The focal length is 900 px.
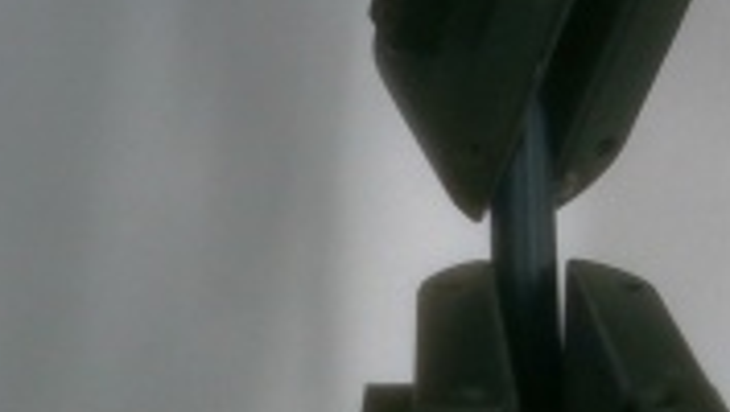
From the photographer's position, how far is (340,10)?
0.626ft

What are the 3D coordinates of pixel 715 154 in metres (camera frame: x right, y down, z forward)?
(0.079, -0.012, 0.197)

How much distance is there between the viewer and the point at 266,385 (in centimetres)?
17.5

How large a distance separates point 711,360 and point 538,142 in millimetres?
119

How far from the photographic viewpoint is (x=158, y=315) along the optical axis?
17.5 cm

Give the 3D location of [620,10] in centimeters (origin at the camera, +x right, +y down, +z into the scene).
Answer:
(2.4, -1.8, 8.2)

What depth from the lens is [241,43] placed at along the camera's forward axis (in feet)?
0.613

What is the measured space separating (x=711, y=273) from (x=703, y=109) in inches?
1.47

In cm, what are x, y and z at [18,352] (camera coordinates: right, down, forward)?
(-6.4, 2.8, 17.1)

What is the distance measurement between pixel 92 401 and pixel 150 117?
0.183ft

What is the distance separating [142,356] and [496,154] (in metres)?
0.105

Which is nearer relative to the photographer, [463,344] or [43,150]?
[463,344]

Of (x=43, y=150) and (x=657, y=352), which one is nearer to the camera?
(x=657, y=352)

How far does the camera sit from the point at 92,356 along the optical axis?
172 mm

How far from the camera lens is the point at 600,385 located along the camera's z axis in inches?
3.01

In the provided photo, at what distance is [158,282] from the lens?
176 millimetres

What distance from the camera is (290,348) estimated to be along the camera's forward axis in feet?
0.582

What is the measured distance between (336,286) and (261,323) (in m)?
0.016

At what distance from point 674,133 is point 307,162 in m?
0.082

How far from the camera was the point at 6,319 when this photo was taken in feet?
0.563
